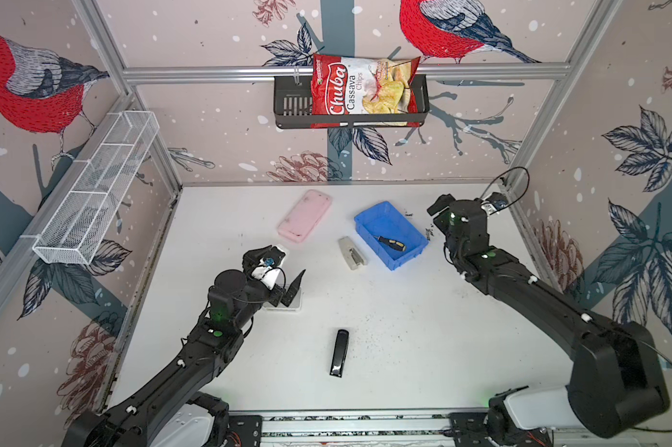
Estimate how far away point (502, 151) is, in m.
1.187
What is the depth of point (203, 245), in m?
1.077
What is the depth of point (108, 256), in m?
0.916
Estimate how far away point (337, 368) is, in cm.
80.8
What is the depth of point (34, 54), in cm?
69.2
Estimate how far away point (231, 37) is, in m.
0.898
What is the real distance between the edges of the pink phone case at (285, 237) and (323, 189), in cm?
21.9
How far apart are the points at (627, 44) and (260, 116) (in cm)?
93.1
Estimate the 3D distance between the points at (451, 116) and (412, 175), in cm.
24.8
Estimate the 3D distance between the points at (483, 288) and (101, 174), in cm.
86.2
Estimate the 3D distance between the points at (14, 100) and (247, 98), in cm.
52.7
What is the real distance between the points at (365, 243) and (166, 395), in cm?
68.6
